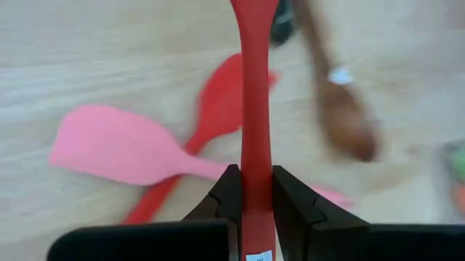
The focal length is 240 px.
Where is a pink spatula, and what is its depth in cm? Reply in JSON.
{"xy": [113, 145], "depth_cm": 13.5}
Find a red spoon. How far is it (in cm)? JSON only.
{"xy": [220, 98], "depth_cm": 16.2}
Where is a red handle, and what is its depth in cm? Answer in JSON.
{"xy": [149, 205], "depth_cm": 14.0}
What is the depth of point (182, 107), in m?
0.15
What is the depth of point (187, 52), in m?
0.16
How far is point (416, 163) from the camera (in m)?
0.22
